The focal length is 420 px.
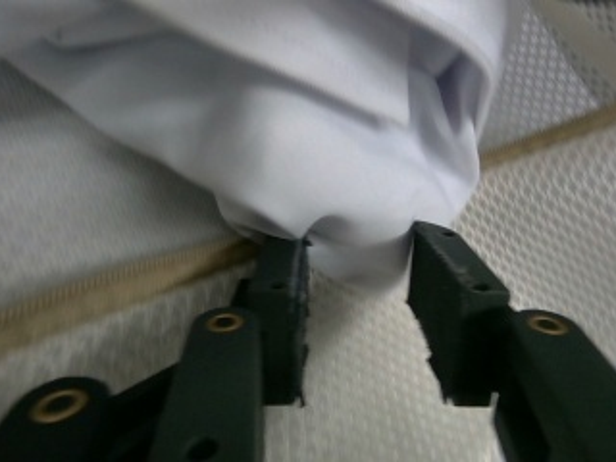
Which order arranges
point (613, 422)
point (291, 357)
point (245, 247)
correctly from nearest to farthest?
point (613, 422) → point (291, 357) → point (245, 247)

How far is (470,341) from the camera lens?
0.072m

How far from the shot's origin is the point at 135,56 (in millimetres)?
98

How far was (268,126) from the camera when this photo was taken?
0.086 meters

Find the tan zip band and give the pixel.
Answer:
[79,289]

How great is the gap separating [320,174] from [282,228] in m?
0.015

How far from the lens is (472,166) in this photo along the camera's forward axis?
4.99 inches

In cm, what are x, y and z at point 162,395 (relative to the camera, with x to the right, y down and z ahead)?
(-2.2, 2.5, 6.3)

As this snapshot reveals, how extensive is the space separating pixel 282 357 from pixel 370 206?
4.0cm

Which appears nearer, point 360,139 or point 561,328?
point 561,328

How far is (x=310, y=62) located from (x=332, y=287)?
0.064 m

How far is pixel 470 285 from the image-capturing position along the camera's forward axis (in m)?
0.072

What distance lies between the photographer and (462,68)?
10.9 centimetres

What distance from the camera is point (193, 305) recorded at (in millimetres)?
106

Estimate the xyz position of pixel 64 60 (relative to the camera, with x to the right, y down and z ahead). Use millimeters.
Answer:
(-57, -40, 99)

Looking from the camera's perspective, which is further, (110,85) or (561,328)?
(110,85)

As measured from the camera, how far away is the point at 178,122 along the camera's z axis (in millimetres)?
96

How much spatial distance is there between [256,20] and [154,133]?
3.7cm
